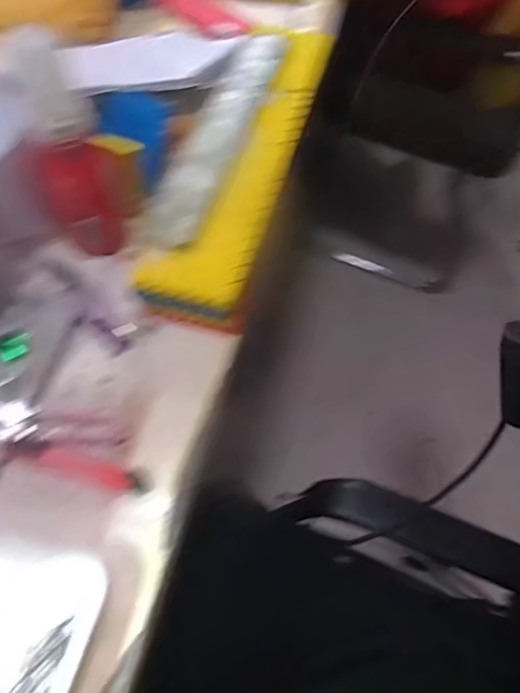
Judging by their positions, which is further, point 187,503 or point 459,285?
point 459,285

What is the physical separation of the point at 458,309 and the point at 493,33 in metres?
0.646

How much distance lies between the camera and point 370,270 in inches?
53.94

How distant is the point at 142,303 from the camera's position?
43.9cm

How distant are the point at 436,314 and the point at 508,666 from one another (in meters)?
1.008

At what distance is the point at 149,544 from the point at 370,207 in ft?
3.634

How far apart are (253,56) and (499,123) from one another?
53.0 centimetres

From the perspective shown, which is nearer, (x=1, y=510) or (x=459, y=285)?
(x=1, y=510)

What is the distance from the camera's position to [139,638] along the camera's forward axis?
1.131 feet

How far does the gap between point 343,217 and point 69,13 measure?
0.884 metres

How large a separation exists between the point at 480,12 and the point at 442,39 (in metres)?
0.069

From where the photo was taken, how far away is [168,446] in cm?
39.3

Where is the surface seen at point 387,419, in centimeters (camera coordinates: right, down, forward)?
(28.7, 16.4, 124.1)

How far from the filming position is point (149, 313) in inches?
17.37

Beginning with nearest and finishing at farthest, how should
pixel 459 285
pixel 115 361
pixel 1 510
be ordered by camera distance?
pixel 1 510 → pixel 115 361 → pixel 459 285

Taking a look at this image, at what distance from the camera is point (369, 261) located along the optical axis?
1.365 meters

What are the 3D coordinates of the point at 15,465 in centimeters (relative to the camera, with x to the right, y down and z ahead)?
(-16.8, 8.2, 37.4)

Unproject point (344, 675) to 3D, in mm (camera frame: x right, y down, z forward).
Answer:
(66, 257, 437)

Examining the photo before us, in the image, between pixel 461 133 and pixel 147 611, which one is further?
pixel 461 133

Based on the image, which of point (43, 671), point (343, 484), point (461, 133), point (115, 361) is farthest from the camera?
point (461, 133)

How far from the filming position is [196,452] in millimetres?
394

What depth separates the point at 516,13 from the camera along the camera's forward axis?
751mm

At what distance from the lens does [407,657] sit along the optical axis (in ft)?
1.427
